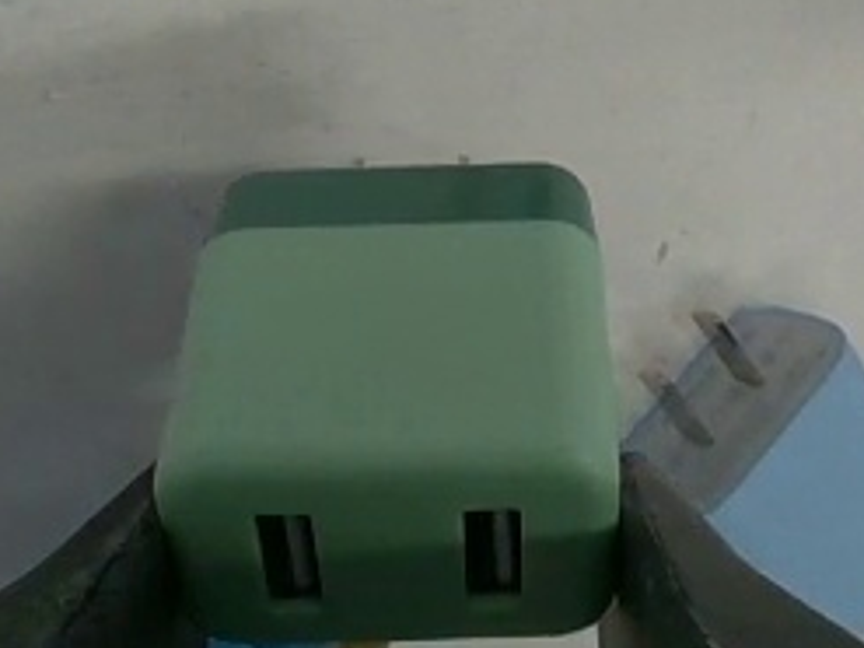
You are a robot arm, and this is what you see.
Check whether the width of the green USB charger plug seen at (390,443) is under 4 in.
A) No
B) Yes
B) Yes
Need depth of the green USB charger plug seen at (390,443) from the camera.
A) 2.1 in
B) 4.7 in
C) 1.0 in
B) 4.7 in
